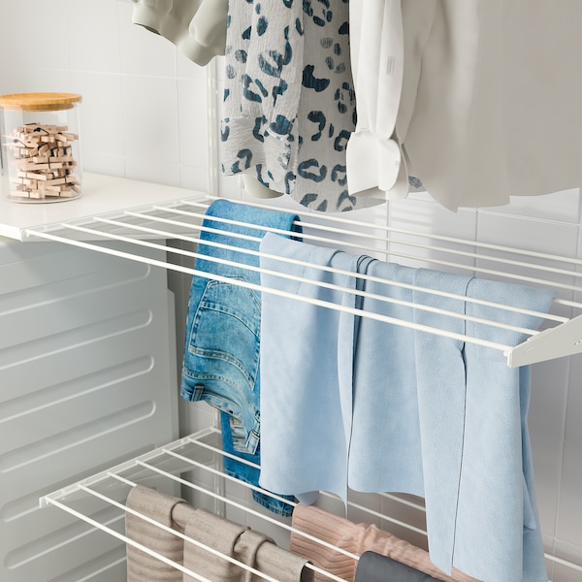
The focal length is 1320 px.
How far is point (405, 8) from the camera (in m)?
1.239
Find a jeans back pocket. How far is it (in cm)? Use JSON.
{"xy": [226, 336], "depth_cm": 187.2}
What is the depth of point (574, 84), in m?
1.360
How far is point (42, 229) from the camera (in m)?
1.791
